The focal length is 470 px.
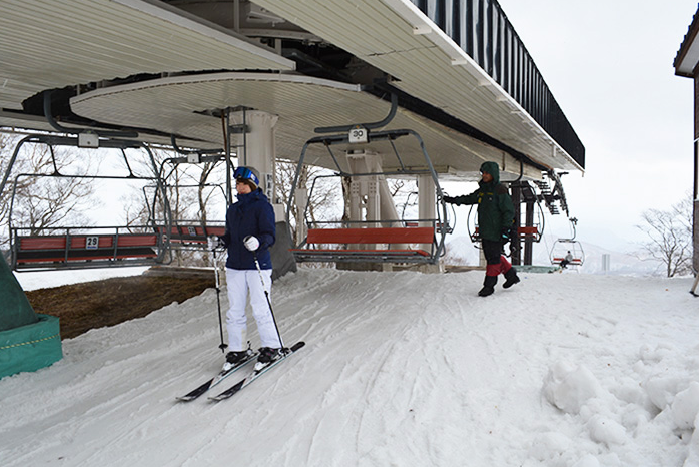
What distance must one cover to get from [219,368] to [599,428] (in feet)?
12.5

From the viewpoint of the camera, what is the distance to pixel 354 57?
847cm

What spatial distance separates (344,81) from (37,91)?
16.6 feet

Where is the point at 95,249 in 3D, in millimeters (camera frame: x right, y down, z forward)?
(-4000, 245, 7481)

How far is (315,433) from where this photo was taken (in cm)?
350

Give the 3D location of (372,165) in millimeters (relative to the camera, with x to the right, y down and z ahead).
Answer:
(656, -1958, 13691)

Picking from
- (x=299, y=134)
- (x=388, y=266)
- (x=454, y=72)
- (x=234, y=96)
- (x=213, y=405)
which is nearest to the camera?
(x=213, y=405)

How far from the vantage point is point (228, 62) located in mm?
6244

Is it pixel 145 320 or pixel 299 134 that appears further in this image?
pixel 299 134

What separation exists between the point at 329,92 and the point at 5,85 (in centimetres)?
503

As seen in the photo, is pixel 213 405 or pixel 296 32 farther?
pixel 296 32

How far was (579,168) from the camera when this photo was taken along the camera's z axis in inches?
786

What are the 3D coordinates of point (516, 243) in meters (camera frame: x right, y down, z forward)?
(7.55, 0.43, 21.34)

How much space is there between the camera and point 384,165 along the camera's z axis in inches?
695

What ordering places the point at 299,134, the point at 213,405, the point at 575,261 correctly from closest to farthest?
the point at 213,405, the point at 299,134, the point at 575,261

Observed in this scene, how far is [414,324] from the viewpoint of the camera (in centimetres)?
589

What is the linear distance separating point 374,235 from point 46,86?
18.5 ft

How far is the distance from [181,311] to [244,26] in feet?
16.2

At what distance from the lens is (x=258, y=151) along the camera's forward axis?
9318mm

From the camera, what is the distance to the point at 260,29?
22.4 feet

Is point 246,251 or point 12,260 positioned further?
point 12,260

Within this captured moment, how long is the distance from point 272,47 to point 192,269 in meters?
7.13

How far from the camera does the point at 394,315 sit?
650cm
